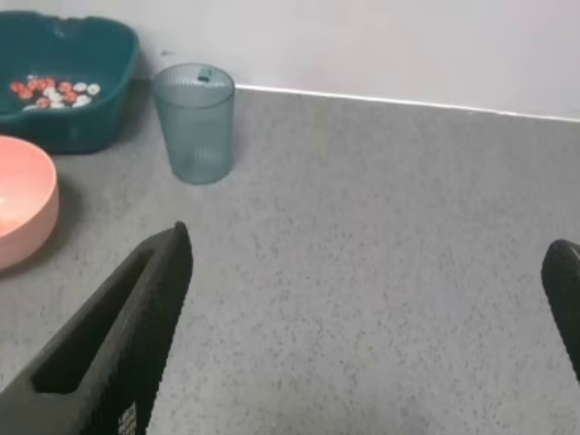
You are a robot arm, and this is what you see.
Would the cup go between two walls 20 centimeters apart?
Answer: yes
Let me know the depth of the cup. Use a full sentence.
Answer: The photo places the cup at a depth of 49.2 centimeters.
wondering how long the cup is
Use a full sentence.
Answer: The longest measurement of the cup is around 13.1 centimeters.
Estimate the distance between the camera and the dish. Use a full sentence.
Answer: The dish appears at a camera distance of 63.1 centimeters.
